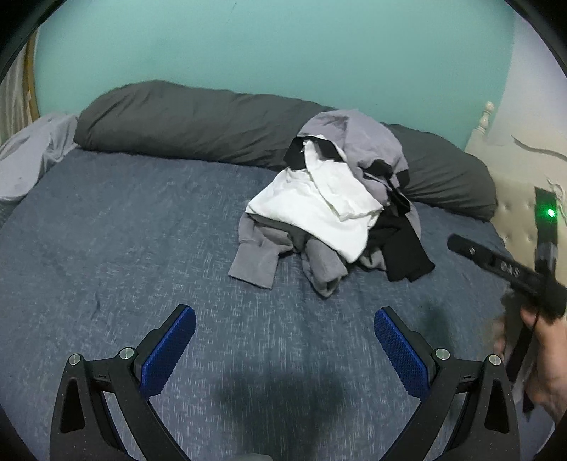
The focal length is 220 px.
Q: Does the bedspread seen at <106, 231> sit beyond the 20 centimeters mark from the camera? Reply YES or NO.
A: YES.
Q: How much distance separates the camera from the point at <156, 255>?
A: 34.7 centimeters.
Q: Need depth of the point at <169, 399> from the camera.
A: 20.2 centimeters.
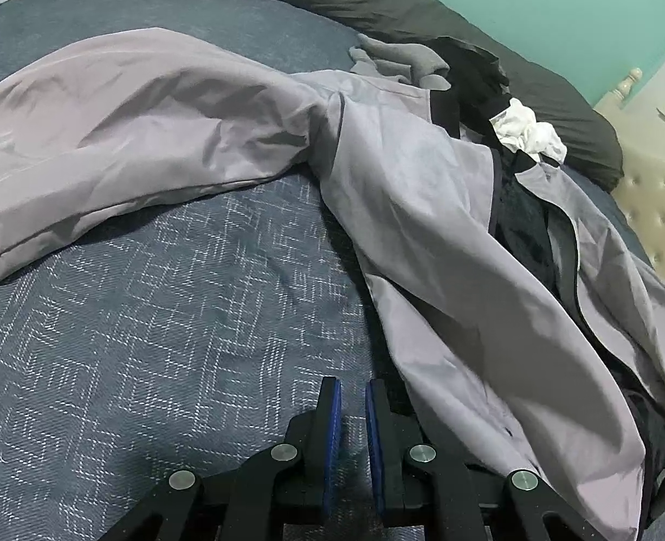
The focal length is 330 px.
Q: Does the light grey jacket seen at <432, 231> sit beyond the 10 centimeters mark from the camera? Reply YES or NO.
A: YES.
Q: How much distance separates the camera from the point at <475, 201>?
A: 25.9 centimeters.
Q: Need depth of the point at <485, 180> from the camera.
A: 27.1 centimeters.
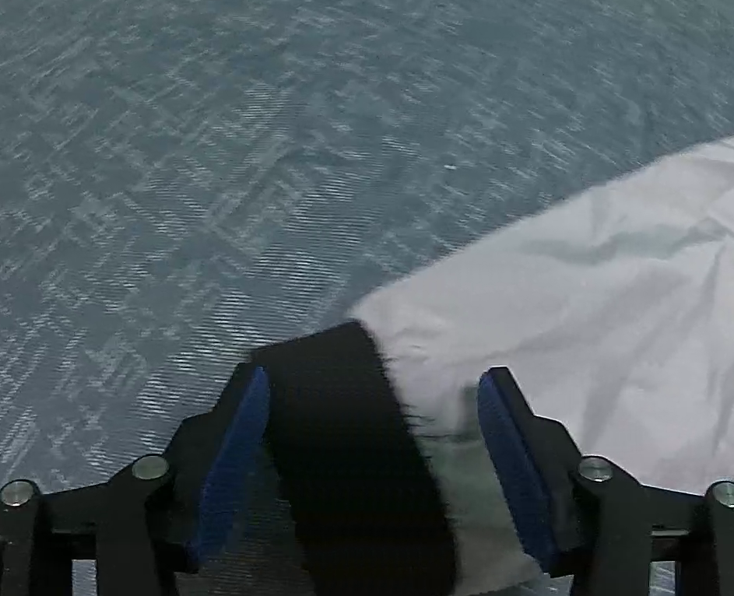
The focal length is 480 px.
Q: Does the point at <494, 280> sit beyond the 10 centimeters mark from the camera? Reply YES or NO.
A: YES.
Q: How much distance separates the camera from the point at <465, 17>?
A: 23.6 centimeters.
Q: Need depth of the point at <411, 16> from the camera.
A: 23.0 centimeters.
